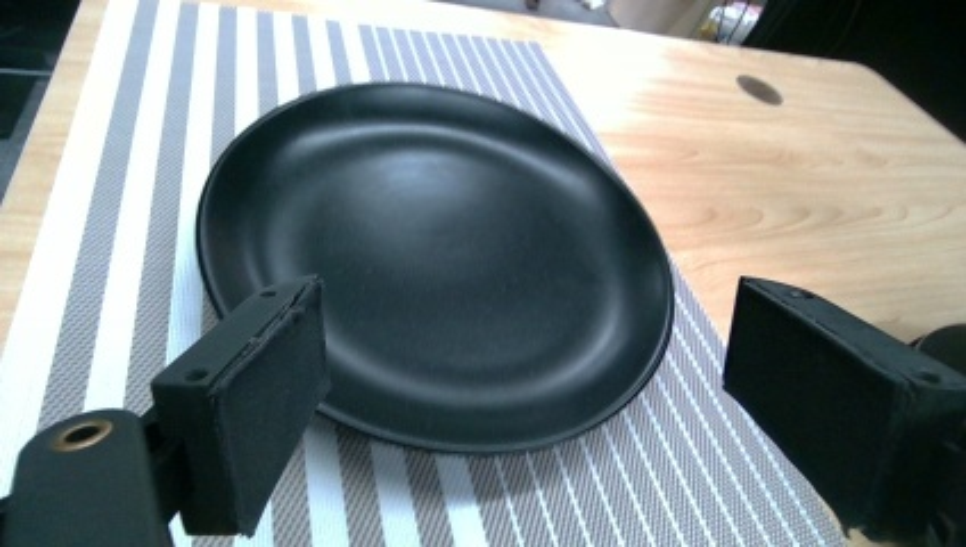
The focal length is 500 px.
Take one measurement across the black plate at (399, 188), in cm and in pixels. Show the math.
Real size: about 20.0 cm
Opposite edges: (201, 267), (668, 267)
Apparent size = 668 - 201 = 467 px
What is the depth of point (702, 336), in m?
0.257
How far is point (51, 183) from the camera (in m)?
0.211
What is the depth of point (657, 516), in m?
0.192
